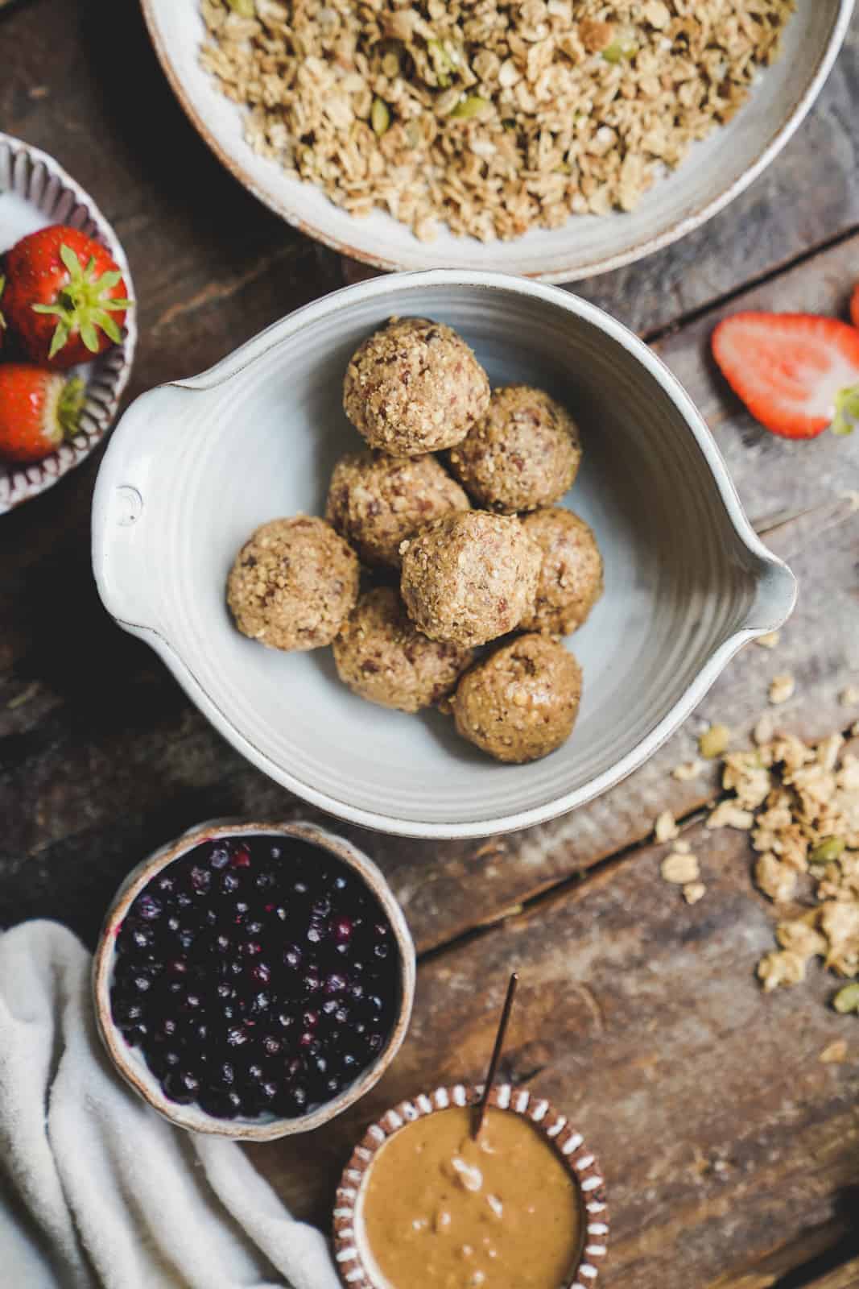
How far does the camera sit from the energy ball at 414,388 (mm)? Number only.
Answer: 396
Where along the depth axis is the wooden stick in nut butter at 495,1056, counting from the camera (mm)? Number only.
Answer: 424
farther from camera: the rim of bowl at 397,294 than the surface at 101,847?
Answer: Nope.
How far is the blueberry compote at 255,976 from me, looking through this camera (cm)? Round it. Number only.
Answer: 43
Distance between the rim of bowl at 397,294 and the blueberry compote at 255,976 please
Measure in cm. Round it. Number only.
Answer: 19
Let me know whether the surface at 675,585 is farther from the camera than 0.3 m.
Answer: Yep.
